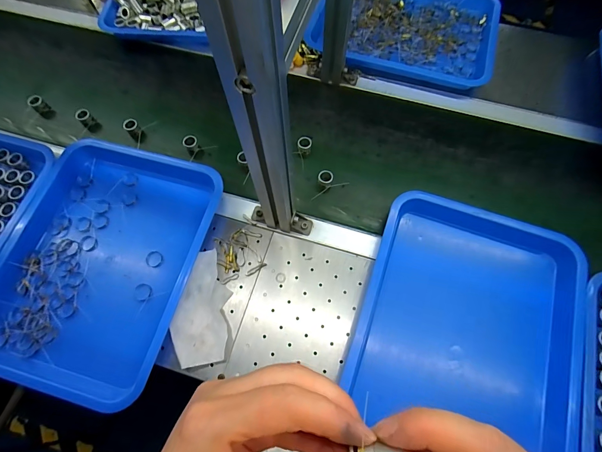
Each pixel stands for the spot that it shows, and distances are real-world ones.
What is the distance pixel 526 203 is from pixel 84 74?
34.98 inches

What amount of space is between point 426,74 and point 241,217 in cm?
47.9

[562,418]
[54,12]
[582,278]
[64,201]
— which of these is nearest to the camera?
[562,418]

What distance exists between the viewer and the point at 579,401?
42.1 centimetres

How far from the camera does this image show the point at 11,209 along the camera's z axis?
52.6 centimetres

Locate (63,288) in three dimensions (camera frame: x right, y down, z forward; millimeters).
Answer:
(-370, 98, 501)

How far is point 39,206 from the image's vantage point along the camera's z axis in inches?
20.83

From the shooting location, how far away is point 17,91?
65.7 centimetres

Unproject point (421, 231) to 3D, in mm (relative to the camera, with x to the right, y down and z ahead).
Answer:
(200, 10, 533)

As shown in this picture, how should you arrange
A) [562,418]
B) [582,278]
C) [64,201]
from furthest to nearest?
[64,201] > [582,278] > [562,418]

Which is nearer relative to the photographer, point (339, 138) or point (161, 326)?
point (161, 326)

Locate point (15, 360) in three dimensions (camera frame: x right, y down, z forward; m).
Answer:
(-0.416, 0.196, 0.470)

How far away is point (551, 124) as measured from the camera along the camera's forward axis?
621mm

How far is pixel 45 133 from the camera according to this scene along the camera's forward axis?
0.62 meters

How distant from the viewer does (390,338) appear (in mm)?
475

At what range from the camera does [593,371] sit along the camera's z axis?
431 mm

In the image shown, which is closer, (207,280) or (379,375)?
(379,375)

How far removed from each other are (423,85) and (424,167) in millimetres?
192

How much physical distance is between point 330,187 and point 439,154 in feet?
0.70

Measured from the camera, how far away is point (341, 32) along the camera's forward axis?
0.56m

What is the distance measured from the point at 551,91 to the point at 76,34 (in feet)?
3.39

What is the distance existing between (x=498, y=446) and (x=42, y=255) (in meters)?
0.63
